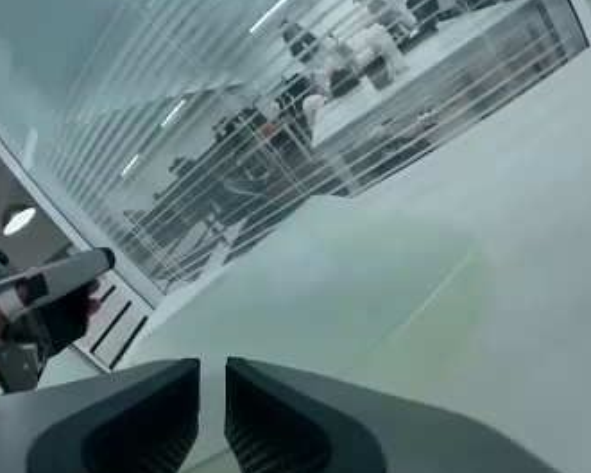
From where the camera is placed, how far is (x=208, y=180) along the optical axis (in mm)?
472

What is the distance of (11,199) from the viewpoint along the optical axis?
149.2 cm

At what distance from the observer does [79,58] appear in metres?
0.340

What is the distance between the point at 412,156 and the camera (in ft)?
1.349

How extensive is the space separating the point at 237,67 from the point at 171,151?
197mm

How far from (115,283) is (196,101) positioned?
1.781 ft

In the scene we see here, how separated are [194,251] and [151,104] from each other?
1.062ft

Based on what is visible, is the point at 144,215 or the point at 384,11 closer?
the point at 384,11

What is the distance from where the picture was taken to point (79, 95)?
0.382m

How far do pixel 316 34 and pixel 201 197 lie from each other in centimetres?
34.2

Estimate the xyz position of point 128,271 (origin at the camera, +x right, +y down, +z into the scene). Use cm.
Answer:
(-43.7, 9.9, 61.5)

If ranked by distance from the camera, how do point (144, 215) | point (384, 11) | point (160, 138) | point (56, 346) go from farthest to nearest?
point (144, 215) > point (160, 138) > point (384, 11) > point (56, 346)

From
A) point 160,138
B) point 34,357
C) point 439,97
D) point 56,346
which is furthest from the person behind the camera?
point 160,138

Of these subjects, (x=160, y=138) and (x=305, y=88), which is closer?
(x=305, y=88)

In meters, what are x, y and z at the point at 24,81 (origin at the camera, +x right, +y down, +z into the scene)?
(-0.586, -0.366, 0.349)

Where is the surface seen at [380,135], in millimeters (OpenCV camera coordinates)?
(132, -148, 400)

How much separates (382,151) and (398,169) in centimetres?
3.7

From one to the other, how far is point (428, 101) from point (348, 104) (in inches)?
4.56

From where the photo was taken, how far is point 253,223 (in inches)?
20.14

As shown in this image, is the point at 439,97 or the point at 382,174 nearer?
the point at 439,97

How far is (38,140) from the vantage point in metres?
0.430

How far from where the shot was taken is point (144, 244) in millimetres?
575

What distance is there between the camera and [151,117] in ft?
1.351
